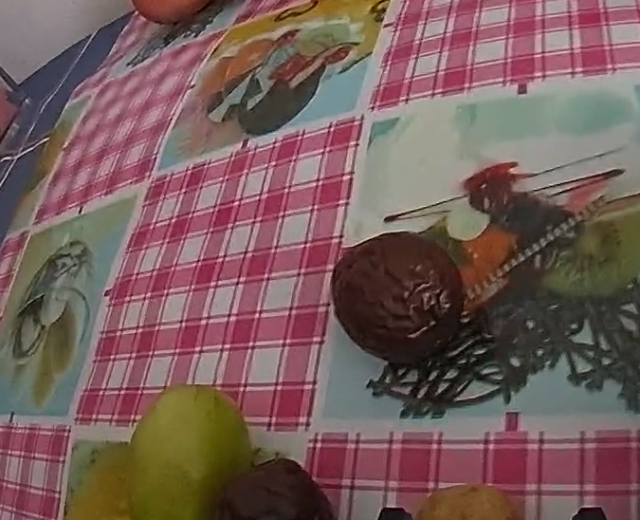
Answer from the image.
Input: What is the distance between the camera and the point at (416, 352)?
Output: 0.146 m
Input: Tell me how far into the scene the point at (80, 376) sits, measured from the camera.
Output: 0.238 m
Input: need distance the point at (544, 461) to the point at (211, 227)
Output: 0.161 m
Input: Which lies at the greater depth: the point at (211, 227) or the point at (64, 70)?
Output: The point at (64, 70)
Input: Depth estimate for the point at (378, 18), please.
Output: 0.262 m
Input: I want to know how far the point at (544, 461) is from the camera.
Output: 0.125 m
